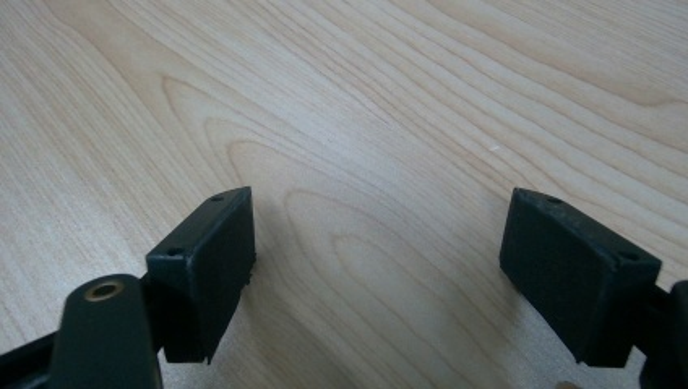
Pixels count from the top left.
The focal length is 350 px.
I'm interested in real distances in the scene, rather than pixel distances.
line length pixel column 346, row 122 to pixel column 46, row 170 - 10.8 centimeters
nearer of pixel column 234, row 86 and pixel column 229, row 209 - pixel column 229, row 209
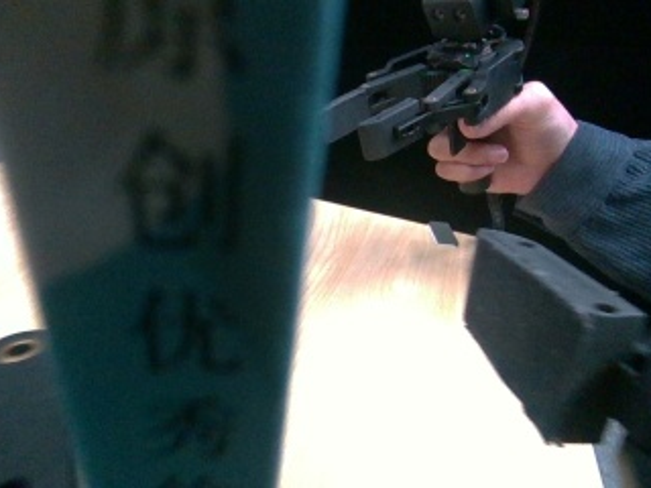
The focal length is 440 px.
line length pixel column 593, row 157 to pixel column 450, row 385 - 19.1 centimeters
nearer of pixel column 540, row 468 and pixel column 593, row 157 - pixel column 540, row 468
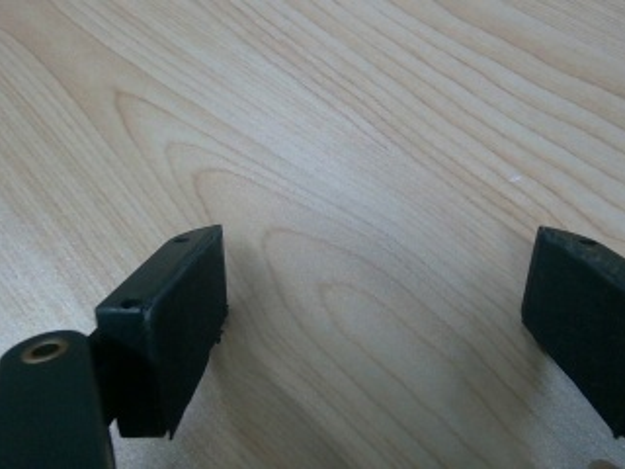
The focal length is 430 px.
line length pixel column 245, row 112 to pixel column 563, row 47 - 11.5 centimeters
